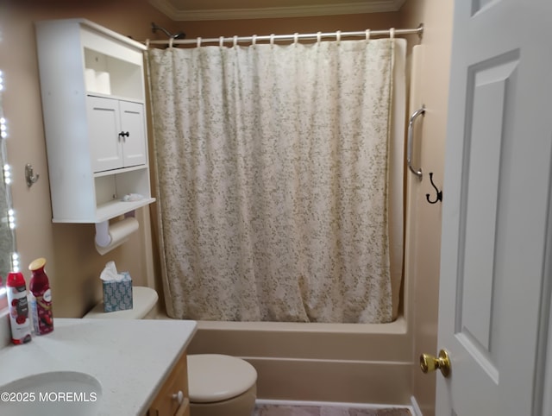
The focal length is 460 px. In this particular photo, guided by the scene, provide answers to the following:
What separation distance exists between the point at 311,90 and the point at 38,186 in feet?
4.75

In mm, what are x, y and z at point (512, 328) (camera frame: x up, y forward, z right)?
(-200, 764, 394)

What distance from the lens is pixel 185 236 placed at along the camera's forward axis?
2646 mm

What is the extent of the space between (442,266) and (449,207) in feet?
0.53

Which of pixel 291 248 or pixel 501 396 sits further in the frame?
pixel 291 248

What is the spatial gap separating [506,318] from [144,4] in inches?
95.3

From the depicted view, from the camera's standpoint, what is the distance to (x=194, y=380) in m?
2.04

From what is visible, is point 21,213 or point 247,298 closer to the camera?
point 21,213

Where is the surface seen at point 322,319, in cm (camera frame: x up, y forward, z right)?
(-65, 268, 27)

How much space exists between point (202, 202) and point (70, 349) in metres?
1.31

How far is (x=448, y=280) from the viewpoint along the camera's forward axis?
1.08 metres

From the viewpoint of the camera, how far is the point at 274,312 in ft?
8.81

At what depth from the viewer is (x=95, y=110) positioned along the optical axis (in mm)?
1705

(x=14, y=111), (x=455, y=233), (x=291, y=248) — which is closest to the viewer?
(x=455, y=233)

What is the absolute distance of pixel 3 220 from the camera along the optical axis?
146 cm

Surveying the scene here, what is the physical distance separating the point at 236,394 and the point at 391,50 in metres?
1.85

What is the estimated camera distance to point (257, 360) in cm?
260

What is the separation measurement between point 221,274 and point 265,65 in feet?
3.94

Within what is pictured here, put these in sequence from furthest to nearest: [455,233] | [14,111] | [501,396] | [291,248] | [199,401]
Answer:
[291,248] → [199,401] → [14,111] → [455,233] → [501,396]

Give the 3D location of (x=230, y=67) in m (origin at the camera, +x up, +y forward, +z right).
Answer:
(0.76, 2.49, -0.25)

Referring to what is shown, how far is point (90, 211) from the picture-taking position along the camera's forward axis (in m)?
1.69

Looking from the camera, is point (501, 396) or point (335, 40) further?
point (335, 40)

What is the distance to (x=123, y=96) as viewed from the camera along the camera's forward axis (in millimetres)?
2123
